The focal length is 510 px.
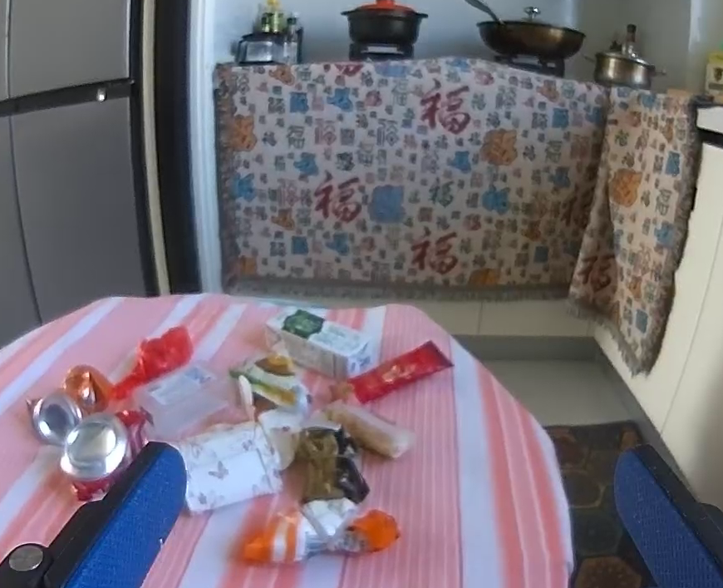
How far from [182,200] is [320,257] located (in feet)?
1.201

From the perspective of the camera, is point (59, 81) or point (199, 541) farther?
point (59, 81)

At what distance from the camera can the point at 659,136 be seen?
904 mm

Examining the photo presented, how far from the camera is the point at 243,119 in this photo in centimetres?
113.3

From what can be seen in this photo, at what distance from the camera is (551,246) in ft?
4.015

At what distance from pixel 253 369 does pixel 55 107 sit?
1096mm

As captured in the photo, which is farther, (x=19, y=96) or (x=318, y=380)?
(x=19, y=96)

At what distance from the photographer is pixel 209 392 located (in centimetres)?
42.7

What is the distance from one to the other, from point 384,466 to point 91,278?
3.837 ft

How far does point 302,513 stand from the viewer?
29.4cm

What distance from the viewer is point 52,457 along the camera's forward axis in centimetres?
33.8

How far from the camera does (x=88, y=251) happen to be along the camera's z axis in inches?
47.70

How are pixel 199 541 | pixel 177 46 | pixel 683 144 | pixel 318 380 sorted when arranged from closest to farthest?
1. pixel 199 541
2. pixel 318 380
3. pixel 683 144
4. pixel 177 46

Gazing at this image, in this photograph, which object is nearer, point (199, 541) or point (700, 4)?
point (199, 541)

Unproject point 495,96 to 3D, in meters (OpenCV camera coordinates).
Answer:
(0.304, -0.455, 1.079)

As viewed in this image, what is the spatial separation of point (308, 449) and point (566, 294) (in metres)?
1.102

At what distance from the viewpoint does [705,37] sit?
3.865ft

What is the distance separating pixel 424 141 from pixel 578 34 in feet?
2.024

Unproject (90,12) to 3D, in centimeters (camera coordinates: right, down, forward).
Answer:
(-69.8, -71.4, 101.5)

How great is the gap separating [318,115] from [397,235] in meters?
0.344

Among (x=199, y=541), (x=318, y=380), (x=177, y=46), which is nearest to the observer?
(x=199, y=541)

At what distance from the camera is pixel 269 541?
27.6 cm

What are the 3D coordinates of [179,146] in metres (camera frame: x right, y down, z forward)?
(-0.427, -0.343, 1.104)
